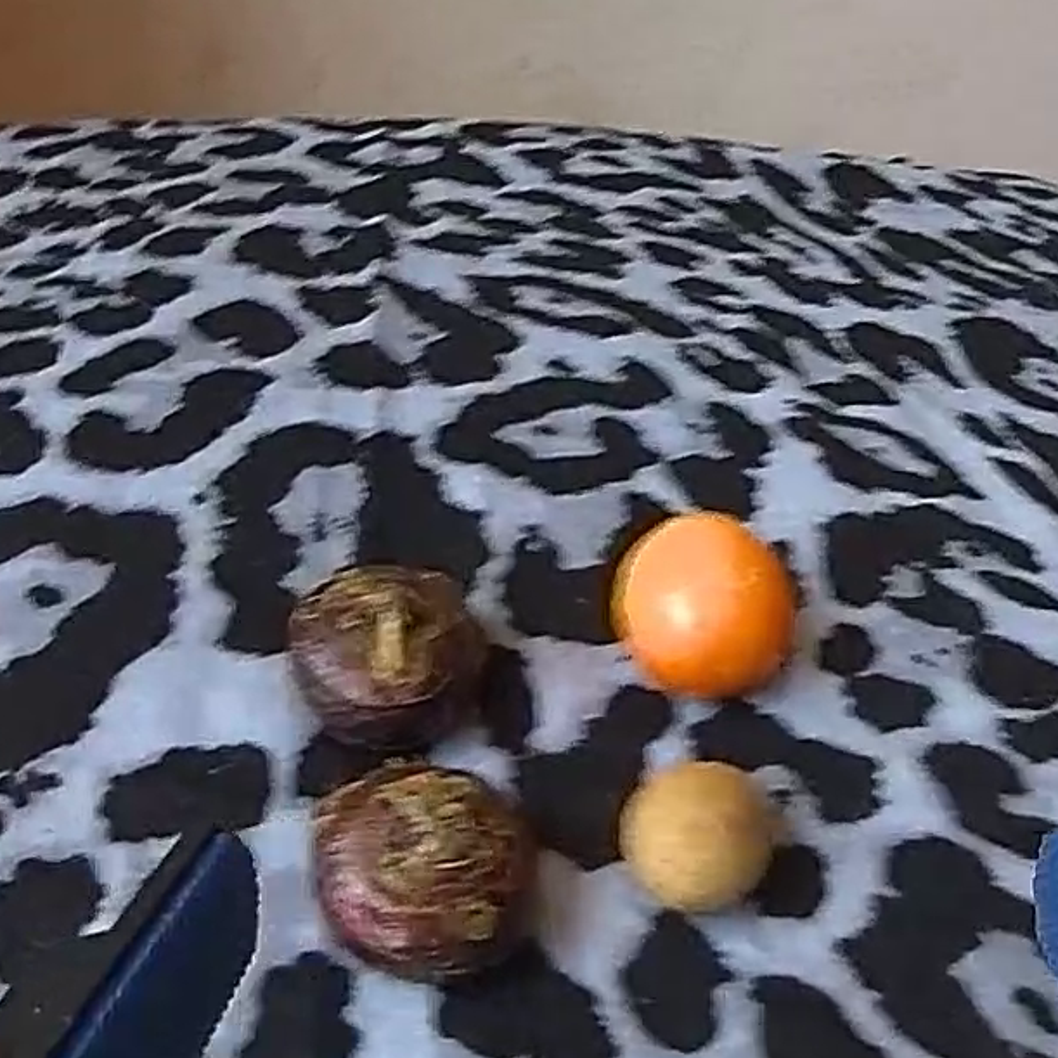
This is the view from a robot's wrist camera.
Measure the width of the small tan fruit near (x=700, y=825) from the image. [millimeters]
~27mm
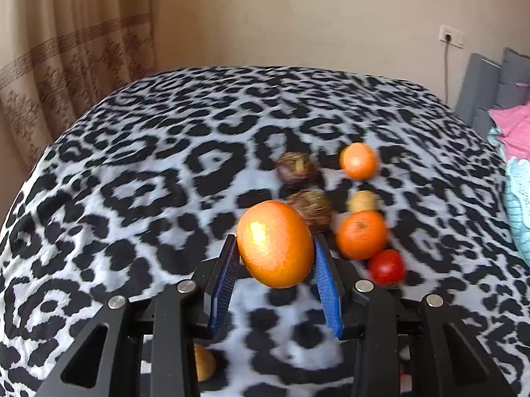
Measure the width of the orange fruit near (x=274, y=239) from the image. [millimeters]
~33mm
